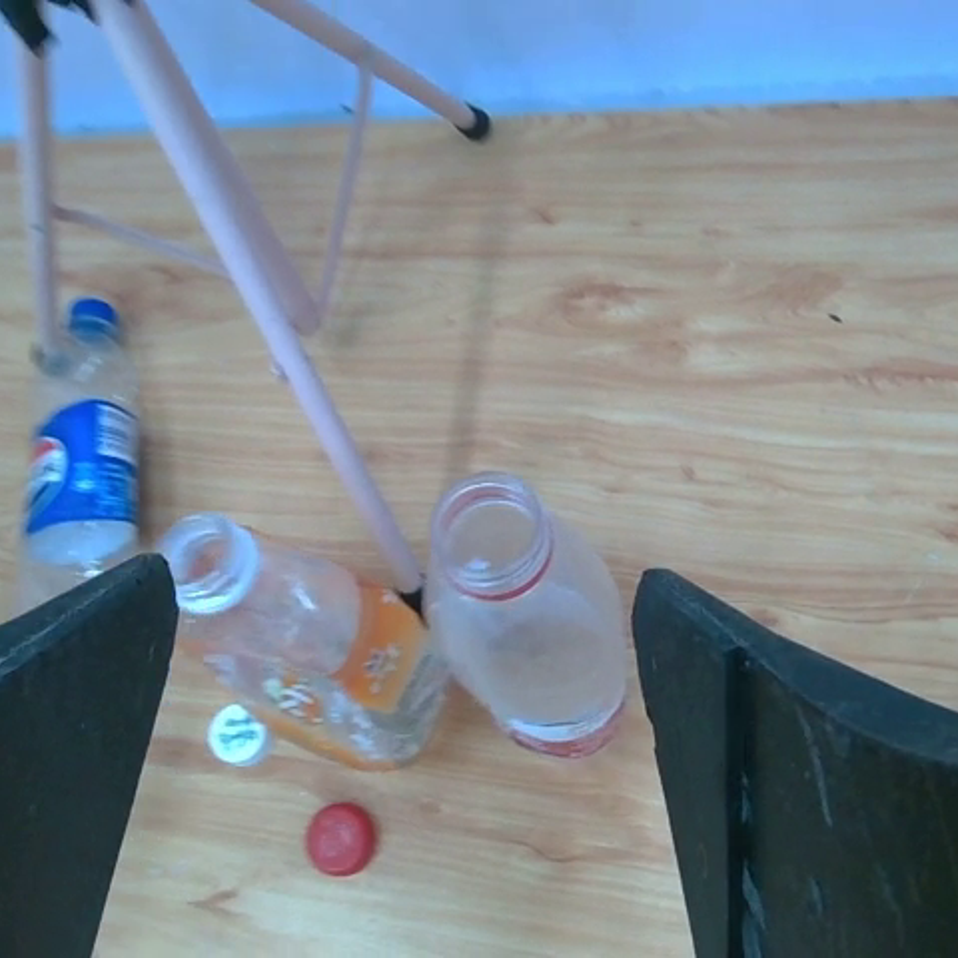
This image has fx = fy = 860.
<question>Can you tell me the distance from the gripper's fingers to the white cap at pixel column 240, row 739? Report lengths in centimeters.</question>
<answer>31.1</answer>
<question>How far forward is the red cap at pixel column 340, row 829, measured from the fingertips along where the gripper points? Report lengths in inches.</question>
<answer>1.8</answer>
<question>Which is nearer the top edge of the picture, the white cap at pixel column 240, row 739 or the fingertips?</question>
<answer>the fingertips</answer>
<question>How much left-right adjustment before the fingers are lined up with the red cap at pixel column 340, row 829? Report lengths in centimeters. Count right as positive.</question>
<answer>-3.8</answer>
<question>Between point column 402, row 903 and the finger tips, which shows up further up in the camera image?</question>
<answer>the finger tips</answer>
